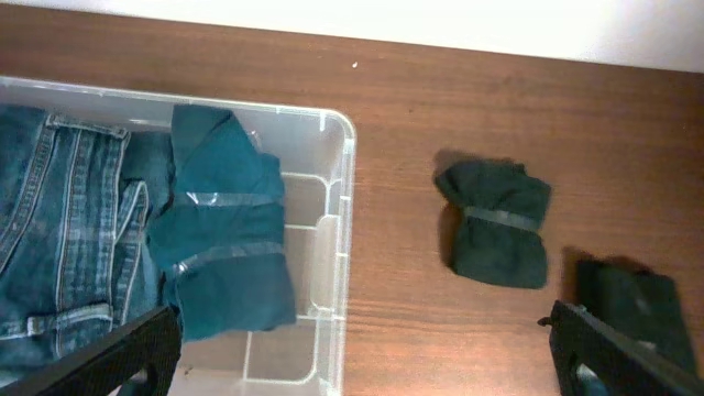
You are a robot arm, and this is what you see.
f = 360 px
With the camera held level facing north, which way from centre lies the jeans at 72,212, east or west?
Answer:
West
For the jeans at 72,212 to come early in a sideways sweep across the picture, which side should the sweep start on, right or left?
Answer:
Left
